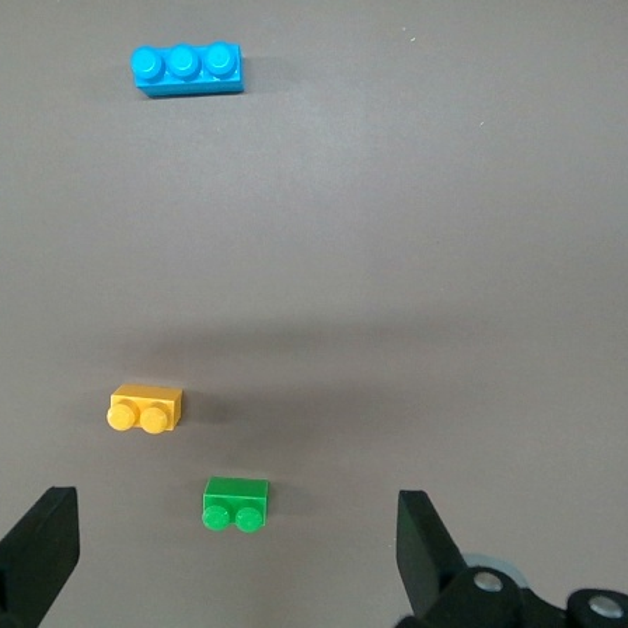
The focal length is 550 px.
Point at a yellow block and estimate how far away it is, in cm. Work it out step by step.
Location: (147, 407)
Edges: (110, 406), (180, 412)
Apparent size = sqrt((180 - 110)**2 + (412 - 406)**2) = 70 px
True size ~ 6.5 cm
Depth = focal length * true size / apparent size = 550 * 6.5 / 70 = 51.1 cm
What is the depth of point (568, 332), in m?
0.535
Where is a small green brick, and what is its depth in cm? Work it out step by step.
Location: (231, 501)
Edges: (203, 502), (266, 506)
Apparent size = sqrt((266 - 203)**2 + (506 - 502)**2) = 63 px
True size ~ 6.2 cm
Depth = focal length * true size / apparent size = 550 * 6.2 / 63 = 54.1 cm
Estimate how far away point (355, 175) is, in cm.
51.9
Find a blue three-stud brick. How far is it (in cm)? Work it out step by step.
Location: (181, 70)
Edges: (134, 72), (240, 66)
Apparent size = sqrt((240 - 134)**2 + (72 - 66)**2) = 106 px
True size ~ 9.1 cm
Depth = focal length * true size / apparent size = 550 * 9.1 / 106 = 47.2 cm
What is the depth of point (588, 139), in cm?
50.8
